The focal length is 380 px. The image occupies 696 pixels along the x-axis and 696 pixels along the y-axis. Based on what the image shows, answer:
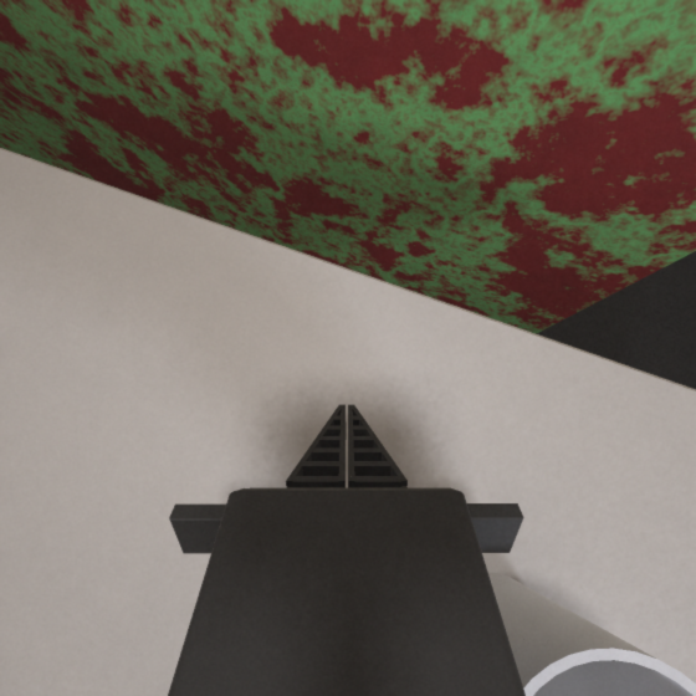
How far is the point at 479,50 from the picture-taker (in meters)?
0.350

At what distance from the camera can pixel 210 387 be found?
0.223 meters

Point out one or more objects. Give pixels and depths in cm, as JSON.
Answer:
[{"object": "cup", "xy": [573, 643], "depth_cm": 11.6}]

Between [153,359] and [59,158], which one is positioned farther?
[59,158]

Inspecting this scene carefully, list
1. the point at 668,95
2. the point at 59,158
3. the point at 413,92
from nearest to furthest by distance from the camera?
the point at 668,95
the point at 413,92
the point at 59,158

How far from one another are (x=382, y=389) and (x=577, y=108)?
0.356 m

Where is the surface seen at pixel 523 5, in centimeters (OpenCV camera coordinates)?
(14.1, -27.5, 30.6)

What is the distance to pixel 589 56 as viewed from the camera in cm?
32.3

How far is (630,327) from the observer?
106.0cm

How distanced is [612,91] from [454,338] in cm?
30.6

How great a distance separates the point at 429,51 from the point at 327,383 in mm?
350

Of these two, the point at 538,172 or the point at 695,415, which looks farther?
the point at 538,172

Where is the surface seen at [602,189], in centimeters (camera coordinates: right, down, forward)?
(29.7, -18.5, 44.5)

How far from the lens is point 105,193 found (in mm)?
250

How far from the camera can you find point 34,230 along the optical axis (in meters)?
0.244

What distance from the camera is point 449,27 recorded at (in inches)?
13.43

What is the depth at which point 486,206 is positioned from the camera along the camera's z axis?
0.543 meters

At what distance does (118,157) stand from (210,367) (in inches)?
32.16
